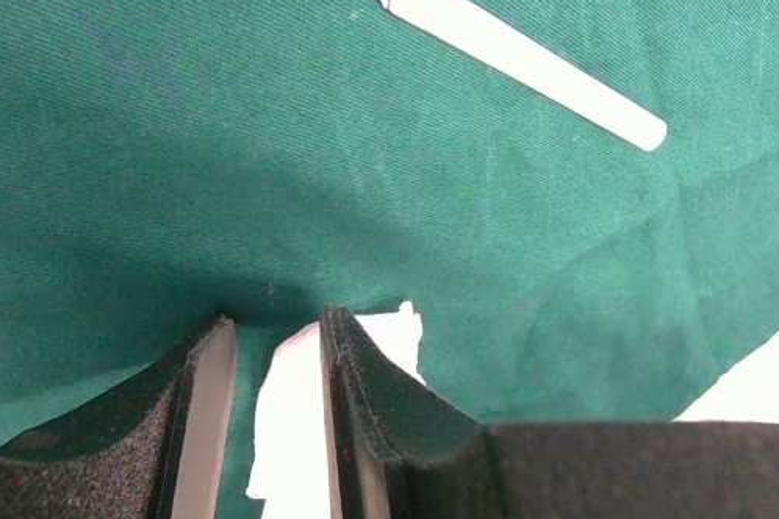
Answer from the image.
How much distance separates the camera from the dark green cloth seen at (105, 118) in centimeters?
10.8 cm
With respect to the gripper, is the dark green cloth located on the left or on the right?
Left
